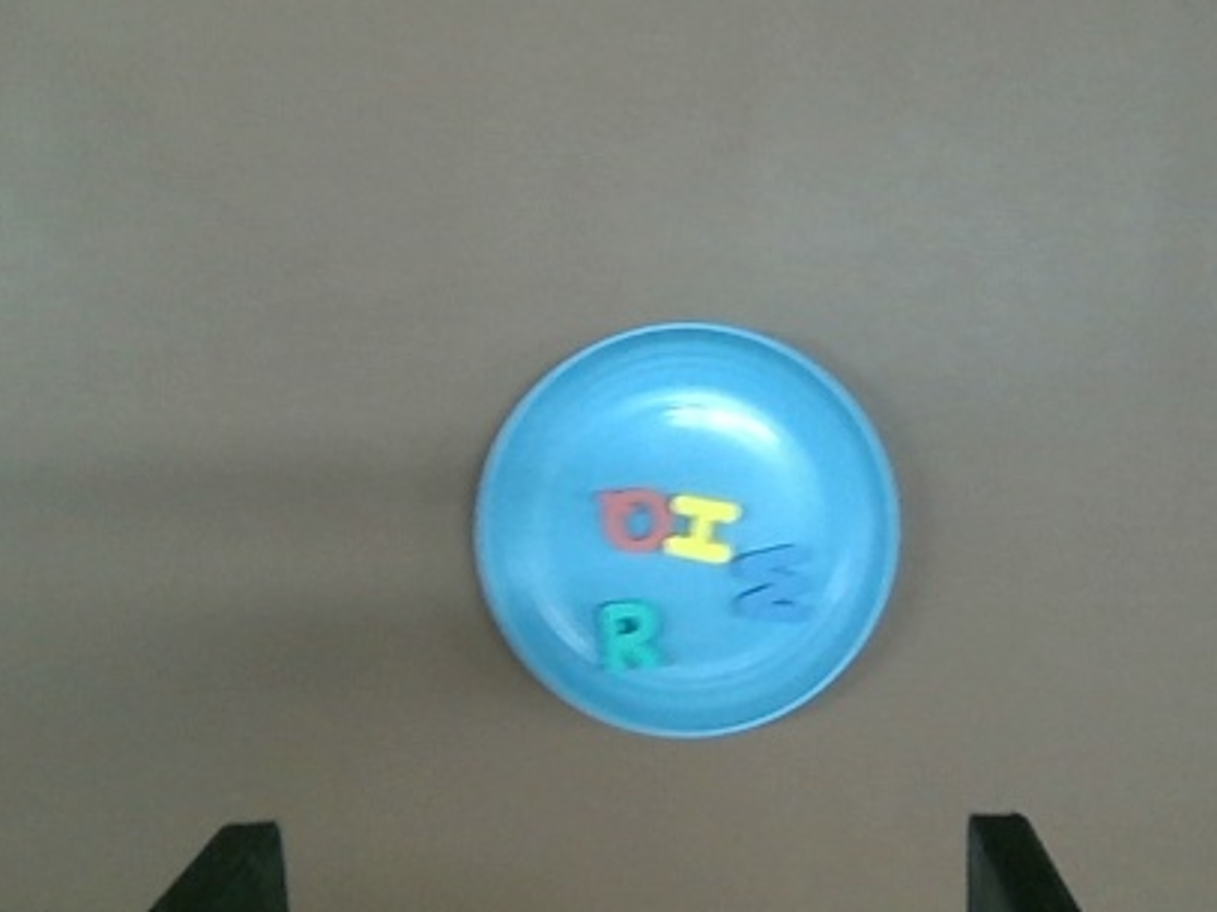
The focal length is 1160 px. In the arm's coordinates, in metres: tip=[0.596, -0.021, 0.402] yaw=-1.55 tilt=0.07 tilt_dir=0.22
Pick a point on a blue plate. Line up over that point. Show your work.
Blue plate: at (689, 503)
Spot straight below the gripper: (688, 497)
Gap right in the image: about 0.000 m
Gap up in the image: about -0.003 m
Image right, in the arm's axes = (cos(yaw), sin(yaw)) = (cos(-1.55), sin(-1.55)) = (0.021, -1.000)
Image up, in the arm's axes = (-sin(yaw), cos(yaw)) = (1.000, 0.021)
Move = gap right * image right + gap up * image up = 0.000 * (0.021, -1.000) + (-0.003) * (1.000, 0.021) = (-0.003, 0.000) m
Target = tip + move = (0.596, -0.021) + (-0.003, 0.000) = (0.593, -0.021) m
Length of the move = sqrt((-0.003)^2 + 0.000^2) = 0.003 m
Lined up to begin with (within 0.02 m)? 0.003 < 0.02, so yes
